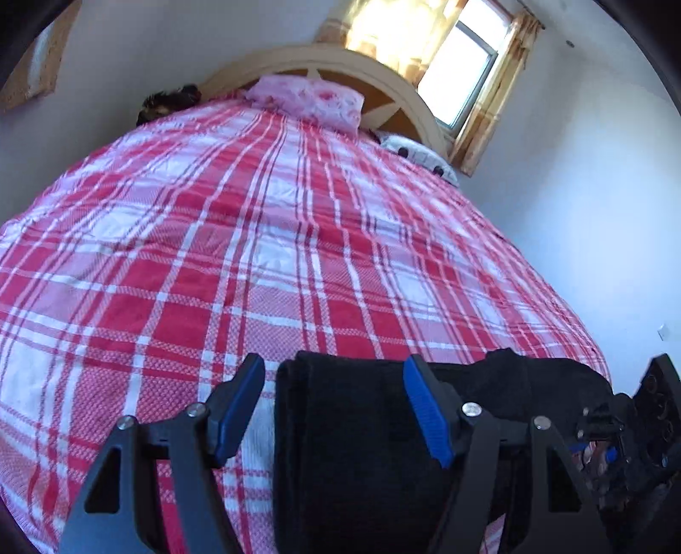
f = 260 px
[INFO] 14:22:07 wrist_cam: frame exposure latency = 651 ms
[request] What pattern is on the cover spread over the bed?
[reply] Red and white plaid
[request] Is the distance from the camera to the spot at pixel (420,274) greater than the distance to the pink pillow near (315,100)?
[reply] no
[request] quick check: the curved headboard near (383,77) or the spot at pixel (152,288) closer to cam? Tell me briefly.
[reply] The spot at pixel (152,288) is closer.
[request] Say the depth of the pants near (358,439). Measure in centimeters. Tell me briefly.
[reply] Estimated at 12.4 cm.
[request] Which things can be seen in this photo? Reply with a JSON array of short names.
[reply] ["bed", "bedspread", "headboard", "pillows", "dark garment", "window", "curtains", "wall", "gripper fingers"]
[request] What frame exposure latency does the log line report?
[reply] The log line reports a frame exposure latency of 651 ms.
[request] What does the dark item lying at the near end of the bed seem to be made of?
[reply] It seems to be made of a soft, thick fabric.
